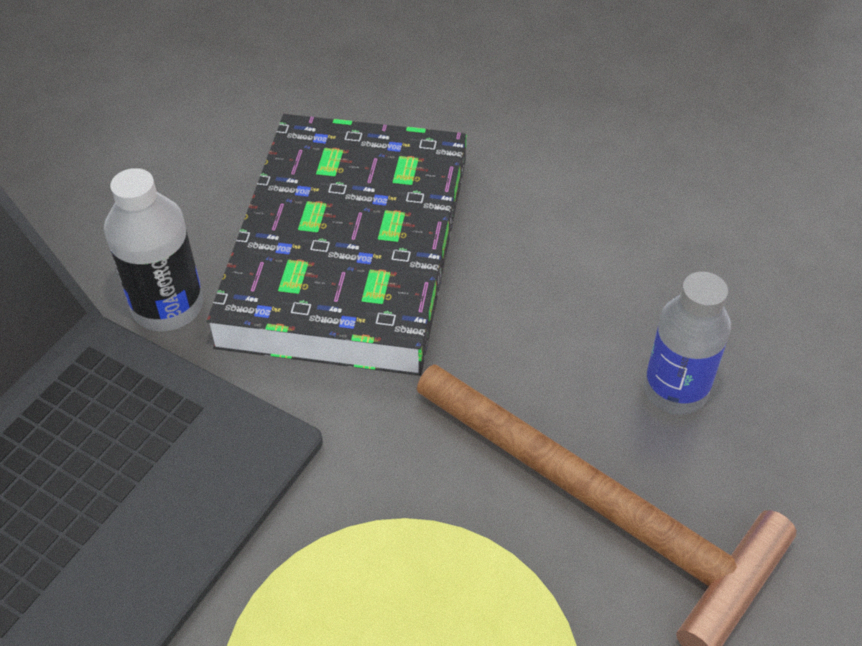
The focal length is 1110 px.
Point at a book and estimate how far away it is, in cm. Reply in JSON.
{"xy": [343, 245], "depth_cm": 89.0}
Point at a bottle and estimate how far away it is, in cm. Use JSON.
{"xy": [152, 253], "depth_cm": 81.1}
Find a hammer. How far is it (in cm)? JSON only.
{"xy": [631, 512], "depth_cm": 75.0}
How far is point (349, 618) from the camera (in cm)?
72.4
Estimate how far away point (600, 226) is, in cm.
95.0
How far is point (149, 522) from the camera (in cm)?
76.0
